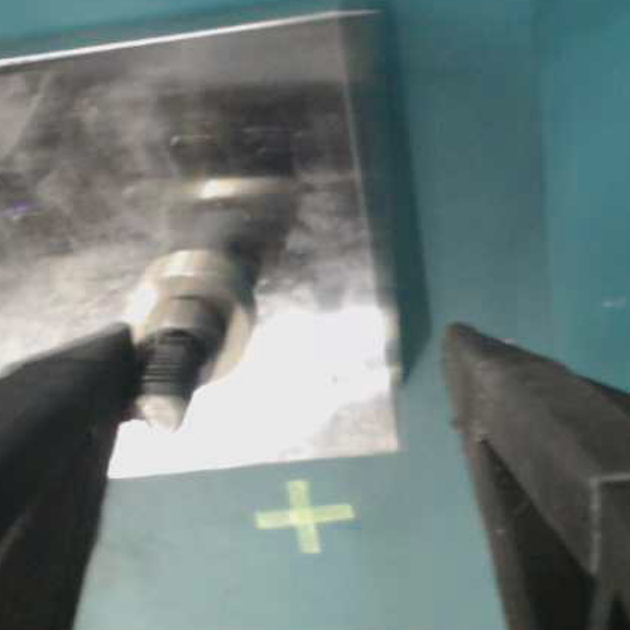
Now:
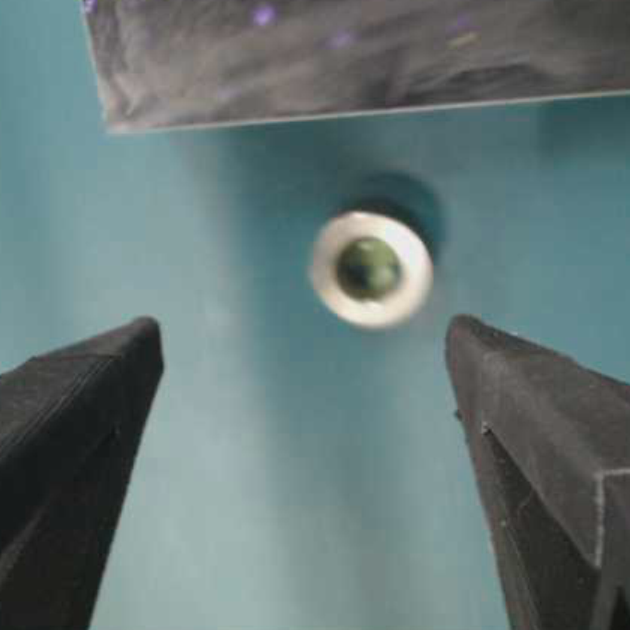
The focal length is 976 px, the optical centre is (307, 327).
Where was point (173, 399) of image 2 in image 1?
out of view
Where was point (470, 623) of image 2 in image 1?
out of view
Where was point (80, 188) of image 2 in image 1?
out of view
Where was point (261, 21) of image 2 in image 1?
out of view
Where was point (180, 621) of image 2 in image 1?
out of view
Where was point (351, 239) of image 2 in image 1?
hidden
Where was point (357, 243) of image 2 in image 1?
hidden
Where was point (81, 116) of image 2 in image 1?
out of view
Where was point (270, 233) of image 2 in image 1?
out of view
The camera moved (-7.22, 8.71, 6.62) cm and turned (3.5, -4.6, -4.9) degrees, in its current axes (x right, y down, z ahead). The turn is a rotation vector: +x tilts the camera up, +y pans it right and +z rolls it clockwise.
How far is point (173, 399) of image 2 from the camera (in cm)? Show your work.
Same point in image 1: out of view, so can't triangulate
Estimated depth: about 23.6 cm
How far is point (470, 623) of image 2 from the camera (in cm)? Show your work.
Same point in image 1: out of view, so can't triangulate
Estimated depth: about 24.6 cm
